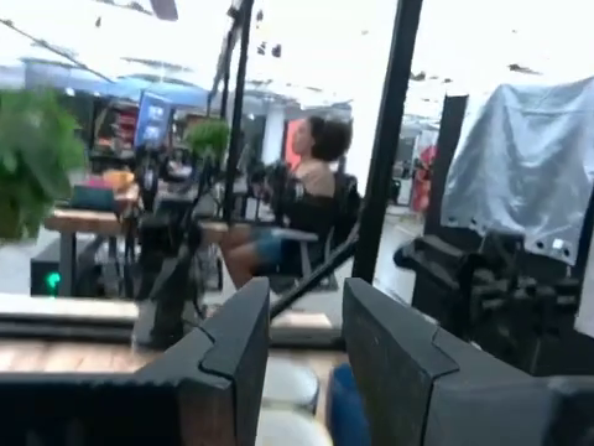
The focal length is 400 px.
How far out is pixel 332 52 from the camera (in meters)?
3.891

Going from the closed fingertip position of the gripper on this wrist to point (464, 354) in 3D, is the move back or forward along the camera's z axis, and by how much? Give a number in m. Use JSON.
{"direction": "back", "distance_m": 0.043}

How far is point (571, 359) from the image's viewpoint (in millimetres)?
2377

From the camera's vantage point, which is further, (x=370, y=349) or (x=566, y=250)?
(x=566, y=250)

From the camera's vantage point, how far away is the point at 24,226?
0.312 meters

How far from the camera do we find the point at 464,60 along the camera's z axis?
153.90 inches

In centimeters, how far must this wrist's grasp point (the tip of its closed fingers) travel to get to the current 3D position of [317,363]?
75.7

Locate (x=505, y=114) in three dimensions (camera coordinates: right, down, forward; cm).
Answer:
(159.5, -83.1, 315.3)

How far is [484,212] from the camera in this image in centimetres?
324.0

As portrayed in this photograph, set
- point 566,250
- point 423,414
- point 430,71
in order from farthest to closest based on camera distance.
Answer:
point 430,71 → point 566,250 → point 423,414

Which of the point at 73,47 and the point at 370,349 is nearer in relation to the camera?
the point at 370,349

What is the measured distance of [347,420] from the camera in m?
0.434

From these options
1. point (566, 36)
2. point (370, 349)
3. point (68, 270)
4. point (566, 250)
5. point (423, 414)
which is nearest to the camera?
point (423, 414)

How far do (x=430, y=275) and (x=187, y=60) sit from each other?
3.372 metres

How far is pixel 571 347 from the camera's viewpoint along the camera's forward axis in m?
2.395

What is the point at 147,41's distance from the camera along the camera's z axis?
3.520 m

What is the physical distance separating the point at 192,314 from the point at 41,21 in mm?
3698

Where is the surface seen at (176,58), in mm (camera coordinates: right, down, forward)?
(-1113, -1507, 3627)

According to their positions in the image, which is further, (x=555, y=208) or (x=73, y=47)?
(x=73, y=47)

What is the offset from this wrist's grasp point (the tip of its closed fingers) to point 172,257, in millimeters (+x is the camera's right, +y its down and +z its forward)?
(-191, 31, 482)

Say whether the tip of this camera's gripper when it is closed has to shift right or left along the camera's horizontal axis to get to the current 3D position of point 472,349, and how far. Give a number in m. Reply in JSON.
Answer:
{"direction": "right", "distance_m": 0.025}

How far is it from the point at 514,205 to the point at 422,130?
1.758 metres

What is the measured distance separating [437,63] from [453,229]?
1.761 meters

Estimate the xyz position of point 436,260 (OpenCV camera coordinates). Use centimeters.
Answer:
(35.1, 9.6, 103.5)

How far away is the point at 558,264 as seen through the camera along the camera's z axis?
254.6 centimetres

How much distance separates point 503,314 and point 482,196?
110.13 inches

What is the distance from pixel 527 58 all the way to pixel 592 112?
146.5 cm
